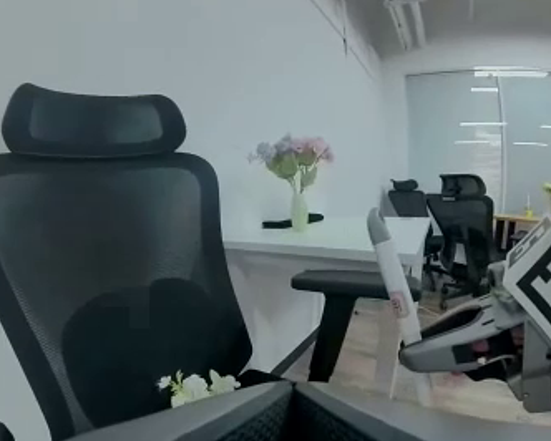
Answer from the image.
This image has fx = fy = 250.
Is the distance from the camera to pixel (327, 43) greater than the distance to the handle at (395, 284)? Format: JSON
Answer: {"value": true}
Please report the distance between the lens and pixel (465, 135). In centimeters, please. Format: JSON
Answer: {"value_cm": 235.2}
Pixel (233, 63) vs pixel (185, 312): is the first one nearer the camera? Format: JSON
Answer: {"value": false}
